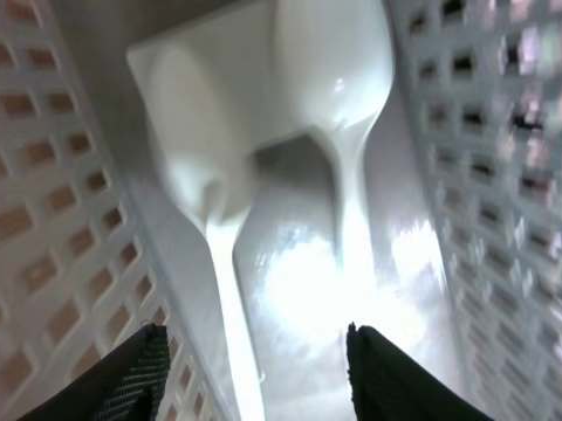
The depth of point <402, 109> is 132 mm.
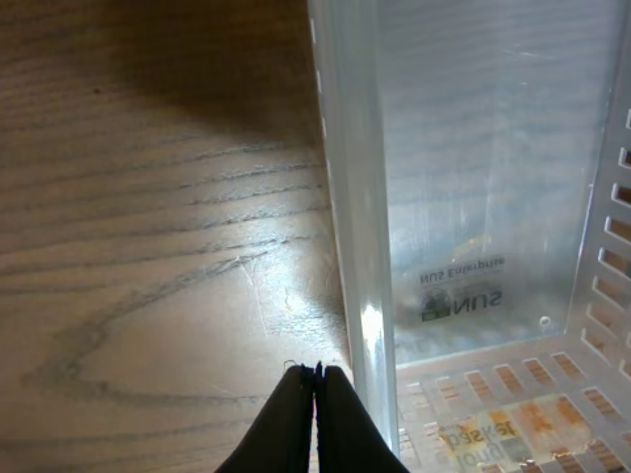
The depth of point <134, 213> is 147 mm.
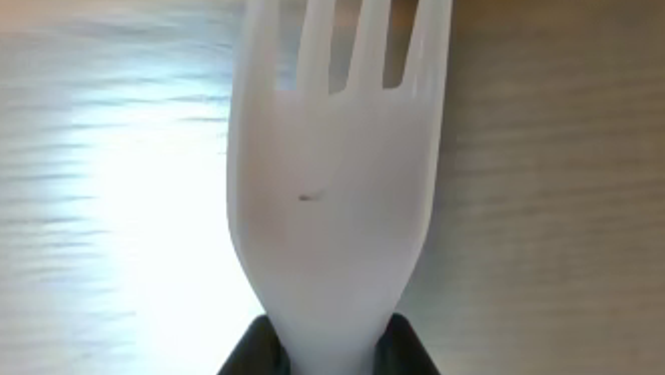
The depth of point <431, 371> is 76 mm.
